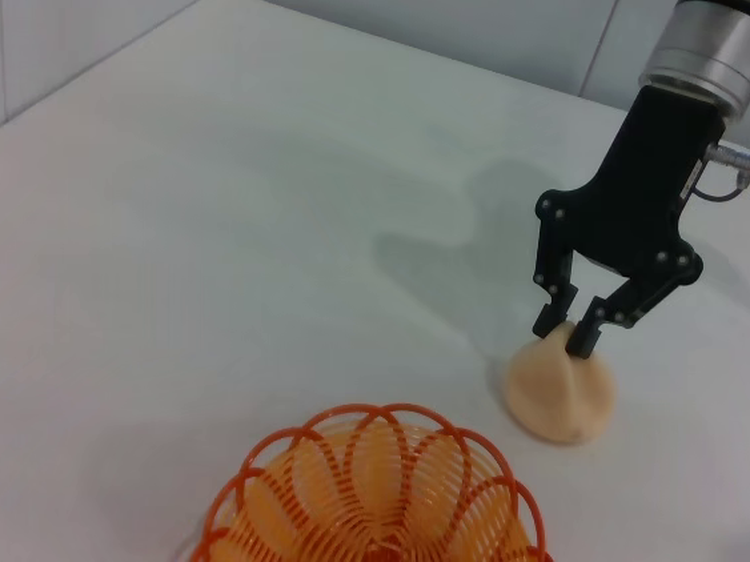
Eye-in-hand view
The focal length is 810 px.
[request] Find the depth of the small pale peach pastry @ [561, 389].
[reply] approximately 438 millimetres
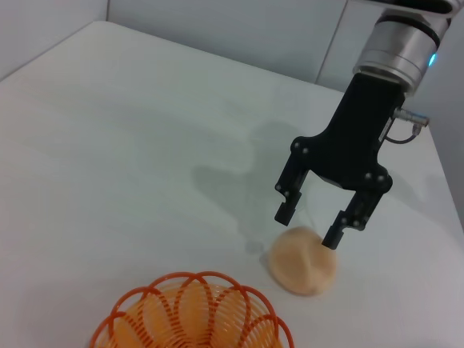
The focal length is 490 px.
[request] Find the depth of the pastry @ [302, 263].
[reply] approximately 439 millimetres
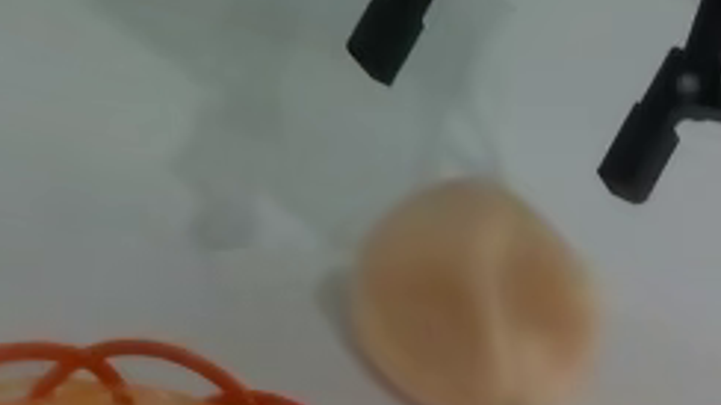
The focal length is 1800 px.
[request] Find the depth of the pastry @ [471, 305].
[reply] approximately 443 millimetres
